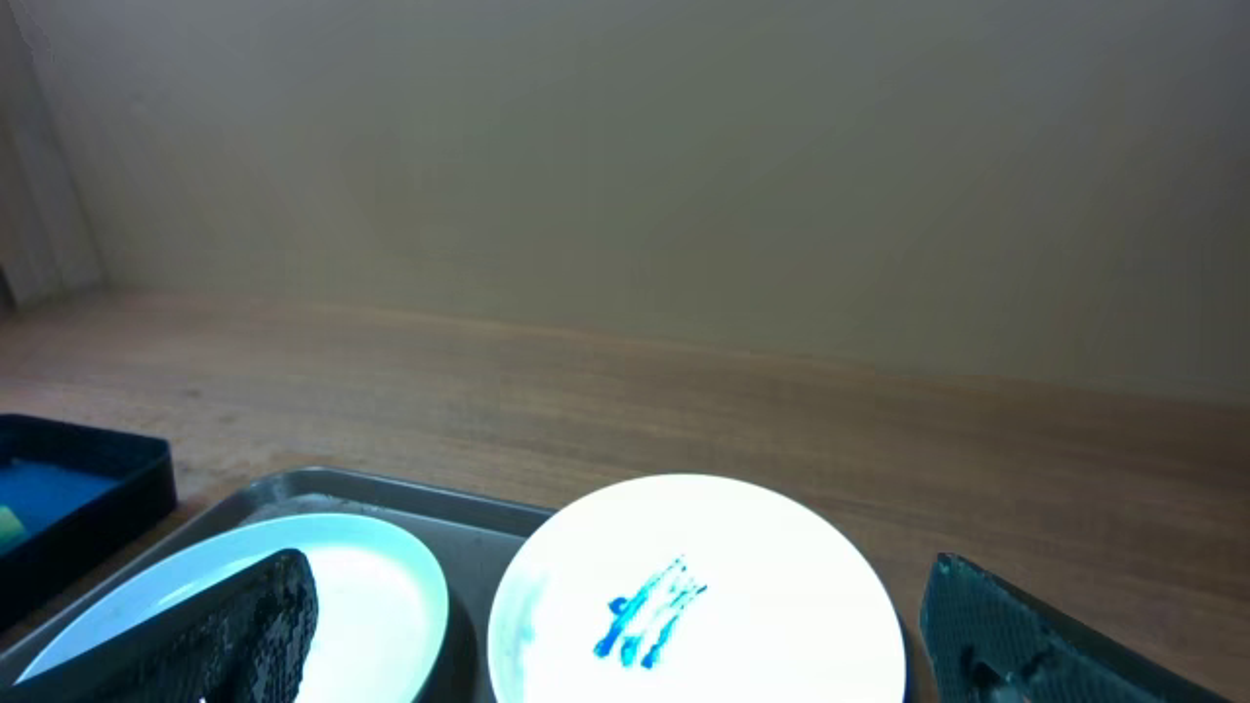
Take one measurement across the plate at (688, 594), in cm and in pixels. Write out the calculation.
True span: about 18.4 cm
Opposite edges: (500, 588), (883, 588)
Span in pixels = 883 - 500 = 383 px
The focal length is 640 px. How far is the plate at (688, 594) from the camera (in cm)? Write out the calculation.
Distance from the camera = focal length * true span / span in pixels = 640 * 18.4 / 383 = 30.7 cm
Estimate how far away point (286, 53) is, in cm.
67.2
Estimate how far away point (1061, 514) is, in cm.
39.8
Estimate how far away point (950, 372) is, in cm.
57.7
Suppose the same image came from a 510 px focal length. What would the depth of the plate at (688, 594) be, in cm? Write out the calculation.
Distance from the camera = focal length * true span / span in pixels = 510 * 18.4 / 383 = 24.5 cm
